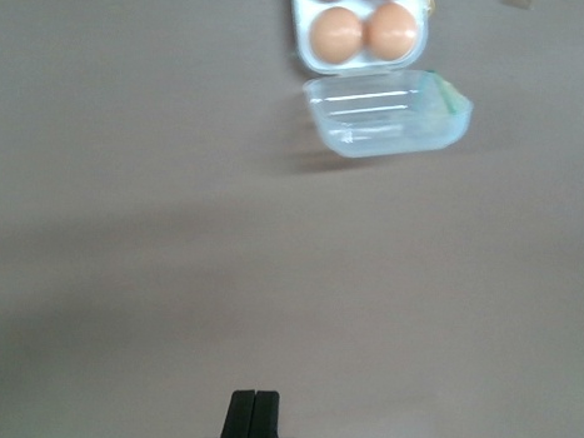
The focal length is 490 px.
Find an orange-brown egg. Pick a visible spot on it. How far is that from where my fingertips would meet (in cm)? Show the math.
Where the fingertips would meet: pixel (256, 419), depth ≈ 16.4 cm
Orange-brown egg: pixel (337, 30), depth ≈ 35.7 cm
Ahead = object depth - fingertip depth = 35.7 - 16.4 = 19.3 cm
Right of the fingertips ≈ 4.8 cm
Down from the fingertips ≈ -21.4 cm
Straight-line distance = √(ahead² + right² + down²) = √(19.3² + 4.8² + (-21.4)²) = 29.2 cm
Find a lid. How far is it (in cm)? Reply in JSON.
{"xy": [403, 110], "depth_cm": 40.0}
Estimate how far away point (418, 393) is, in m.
0.519
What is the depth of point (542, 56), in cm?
42.2
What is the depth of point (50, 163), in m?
0.411
